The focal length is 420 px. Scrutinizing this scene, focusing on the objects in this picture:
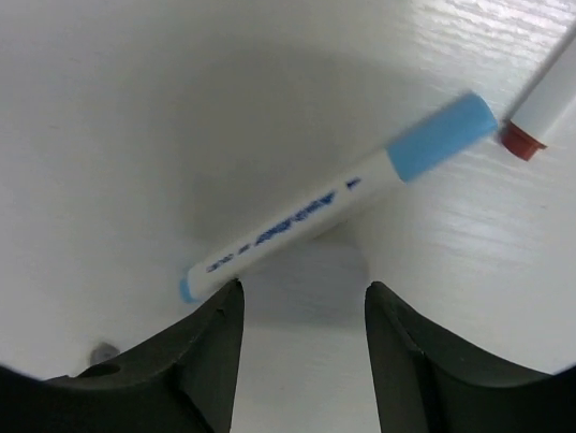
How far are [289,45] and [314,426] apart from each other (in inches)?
6.82

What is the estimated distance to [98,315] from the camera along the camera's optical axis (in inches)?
7.28

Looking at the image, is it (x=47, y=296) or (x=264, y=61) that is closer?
(x=264, y=61)

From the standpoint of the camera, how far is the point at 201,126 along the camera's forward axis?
5.35 inches

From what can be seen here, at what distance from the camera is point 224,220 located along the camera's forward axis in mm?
152

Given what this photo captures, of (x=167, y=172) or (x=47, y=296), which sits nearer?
(x=167, y=172)

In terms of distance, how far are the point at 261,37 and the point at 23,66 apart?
7.6cm

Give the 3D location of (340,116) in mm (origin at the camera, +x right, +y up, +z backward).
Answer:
(16, 30, -128)

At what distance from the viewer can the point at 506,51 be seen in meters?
0.112

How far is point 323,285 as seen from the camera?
6.31 inches

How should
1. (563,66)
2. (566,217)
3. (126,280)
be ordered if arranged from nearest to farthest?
(563,66)
(566,217)
(126,280)

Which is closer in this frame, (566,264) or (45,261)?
(566,264)

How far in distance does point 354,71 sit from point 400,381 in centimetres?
8.4

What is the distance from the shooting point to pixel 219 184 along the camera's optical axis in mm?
145

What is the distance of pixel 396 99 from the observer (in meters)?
0.123

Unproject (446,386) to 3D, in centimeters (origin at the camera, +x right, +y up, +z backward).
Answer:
(2.4, -2.5, -6.1)

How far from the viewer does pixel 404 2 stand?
0.111 meters

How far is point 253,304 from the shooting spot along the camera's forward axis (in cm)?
17.0

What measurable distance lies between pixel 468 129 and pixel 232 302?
8.7 centimetres

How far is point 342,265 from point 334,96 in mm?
62

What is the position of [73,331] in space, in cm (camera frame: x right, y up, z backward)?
(-9.6, -5.2, -19.2)

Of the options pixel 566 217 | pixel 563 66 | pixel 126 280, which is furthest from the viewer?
pixel 126 280

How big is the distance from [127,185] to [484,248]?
0.127 m
